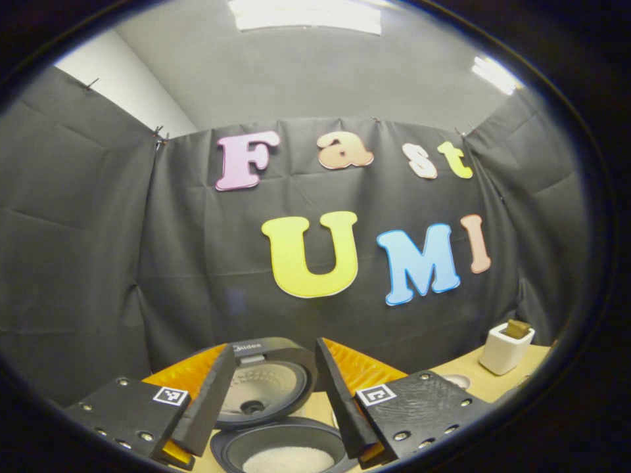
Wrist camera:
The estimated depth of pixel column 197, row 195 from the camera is 77 centimeters.
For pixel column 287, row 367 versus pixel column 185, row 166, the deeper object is pixel column 185, row 166.
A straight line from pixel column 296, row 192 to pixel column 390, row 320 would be 67 centimeters long.
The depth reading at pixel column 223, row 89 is 170 centimeters.
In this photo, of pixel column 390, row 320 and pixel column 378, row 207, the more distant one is pixel column 378, row 207.
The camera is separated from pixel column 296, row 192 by 81 centimeters.
